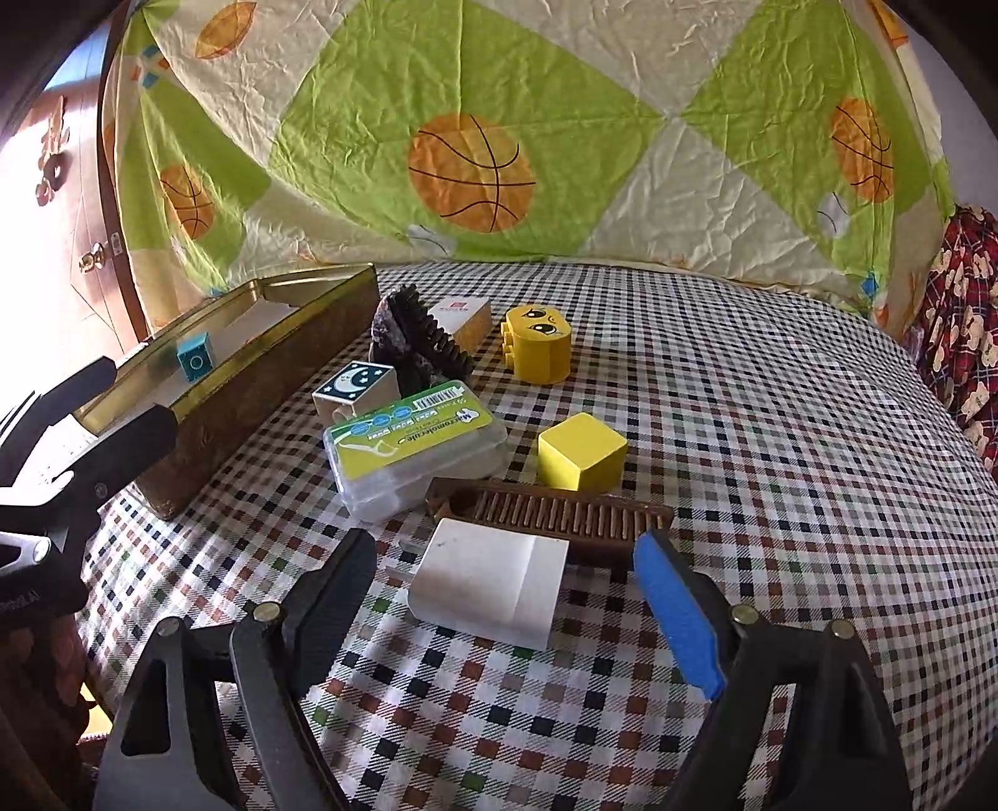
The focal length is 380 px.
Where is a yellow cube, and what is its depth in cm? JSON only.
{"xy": [582, 451], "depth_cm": 15.3}
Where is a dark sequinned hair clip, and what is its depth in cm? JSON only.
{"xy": [415, 340], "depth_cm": 21.3}
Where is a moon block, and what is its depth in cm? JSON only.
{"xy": [353, 388], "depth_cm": 18.6}
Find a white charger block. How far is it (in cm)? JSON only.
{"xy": [489, 590], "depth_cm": 11.1}
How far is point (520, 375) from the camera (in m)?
0.241
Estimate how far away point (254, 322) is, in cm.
35.1
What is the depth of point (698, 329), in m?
0.305
